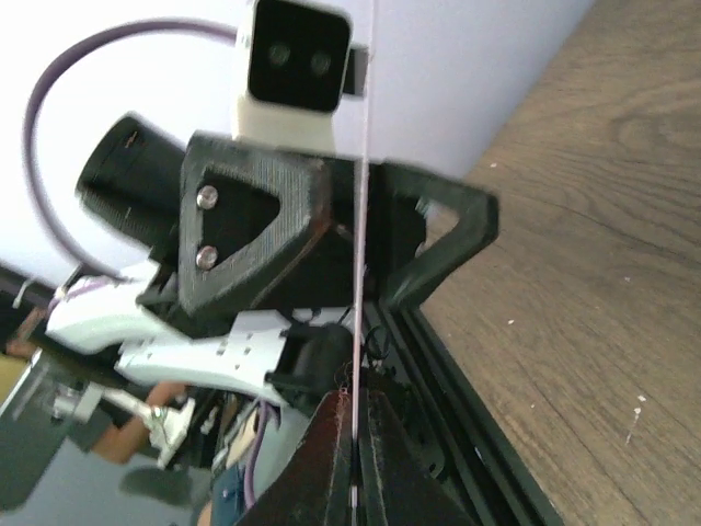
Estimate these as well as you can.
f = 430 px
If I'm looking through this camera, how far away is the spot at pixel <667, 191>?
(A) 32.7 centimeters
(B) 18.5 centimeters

A

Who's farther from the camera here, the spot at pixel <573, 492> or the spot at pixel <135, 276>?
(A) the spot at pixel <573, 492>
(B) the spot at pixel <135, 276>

B

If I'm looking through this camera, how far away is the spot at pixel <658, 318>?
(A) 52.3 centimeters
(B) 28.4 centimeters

B

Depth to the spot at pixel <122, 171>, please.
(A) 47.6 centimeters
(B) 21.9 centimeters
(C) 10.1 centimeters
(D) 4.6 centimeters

B

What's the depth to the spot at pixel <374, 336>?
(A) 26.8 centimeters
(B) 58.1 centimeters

B

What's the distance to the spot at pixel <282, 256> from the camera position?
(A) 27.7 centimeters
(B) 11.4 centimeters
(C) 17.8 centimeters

B

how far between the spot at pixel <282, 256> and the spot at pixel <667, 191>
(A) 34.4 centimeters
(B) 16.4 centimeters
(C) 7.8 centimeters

A

